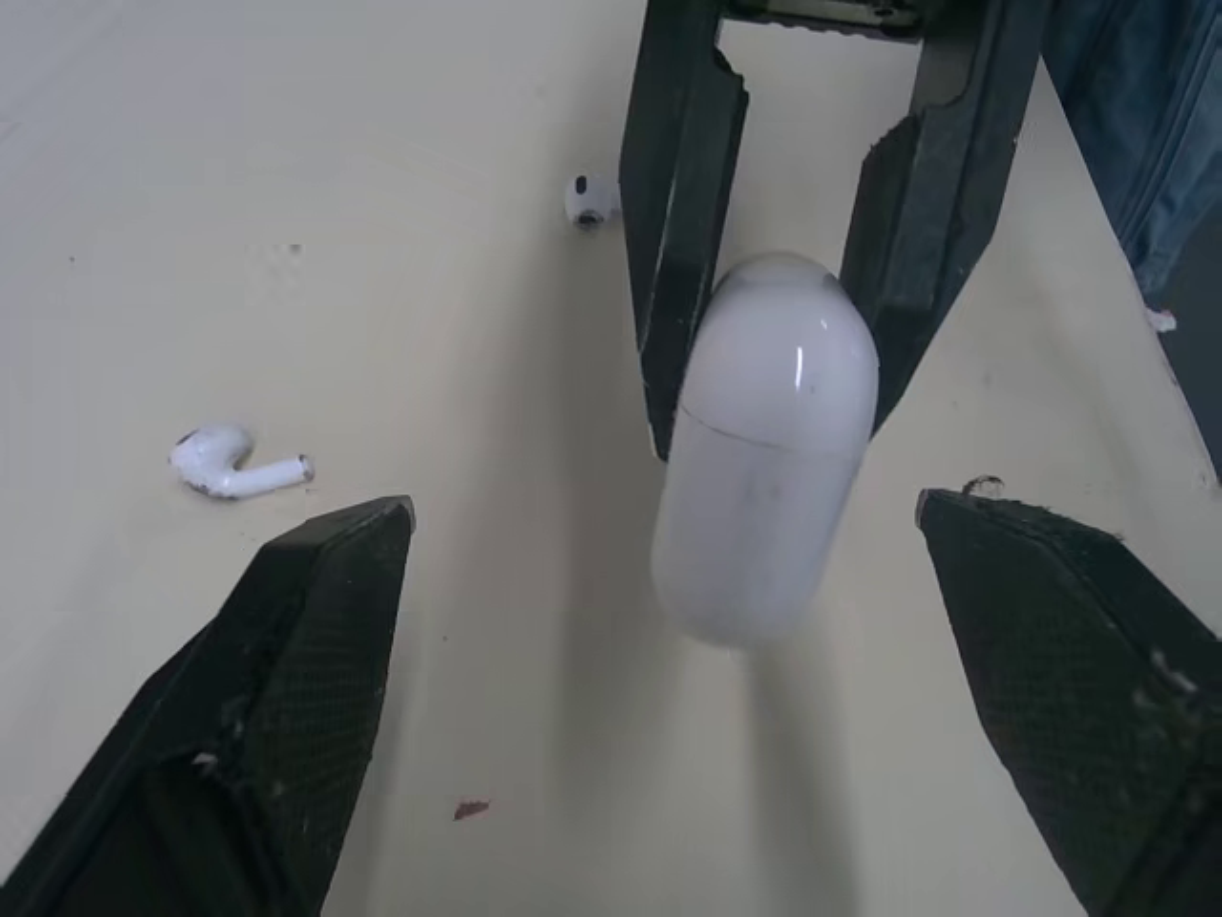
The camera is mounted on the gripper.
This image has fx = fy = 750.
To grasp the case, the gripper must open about 2.0 cm.
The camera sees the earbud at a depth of 17.1 cm.
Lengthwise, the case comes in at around 4.6 cm.
